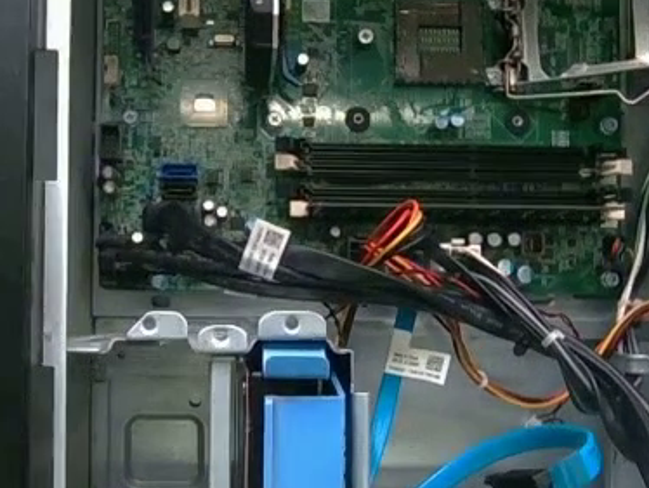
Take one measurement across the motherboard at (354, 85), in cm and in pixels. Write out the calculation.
Physical size ≈ 23.2 cm
Opposite edges: (100, 83), (617, 89)
Size in the image = √((617 - 100)² + (89 - 83)²) = 517 px
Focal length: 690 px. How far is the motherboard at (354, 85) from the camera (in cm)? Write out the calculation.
Depth = focal length × physical size / size in the image = 690 × 23.2 / 517 = 31.0 cm
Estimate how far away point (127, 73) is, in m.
0.316
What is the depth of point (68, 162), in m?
0.167
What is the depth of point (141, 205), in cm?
31.5
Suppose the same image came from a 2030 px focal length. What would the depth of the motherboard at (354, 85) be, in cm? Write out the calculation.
Depth = focal length × physical size / size in the image = 2030 × 23.2 / 517 = 91.1 cm
